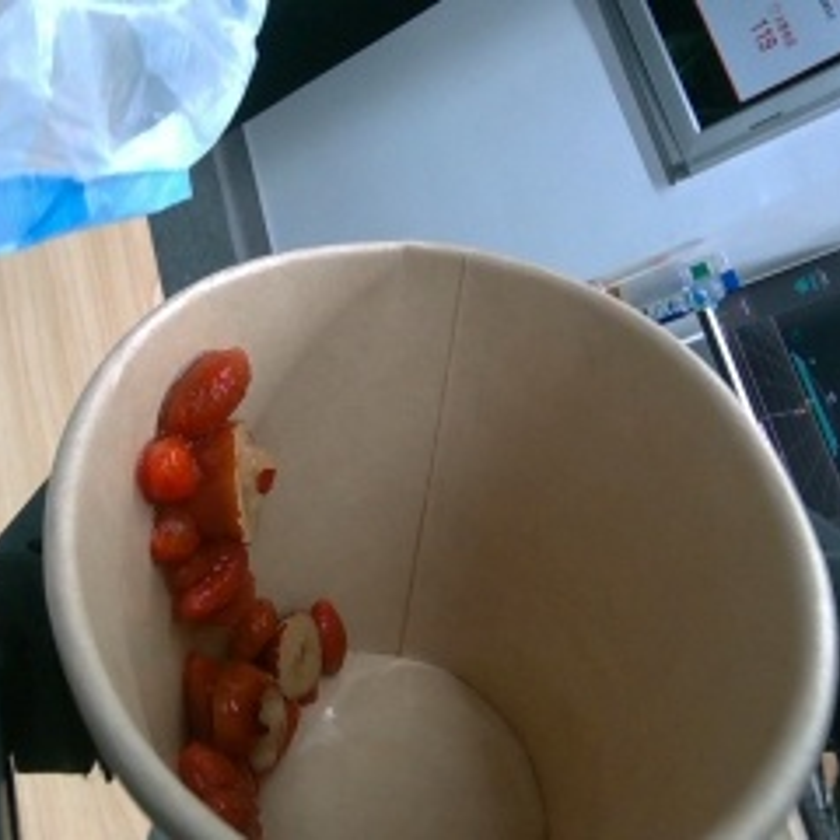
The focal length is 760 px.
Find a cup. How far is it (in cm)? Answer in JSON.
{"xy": [442, 561], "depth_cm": 13.5}
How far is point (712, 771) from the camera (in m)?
0.07
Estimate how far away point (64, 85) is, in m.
0.17
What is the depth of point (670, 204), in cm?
132.2
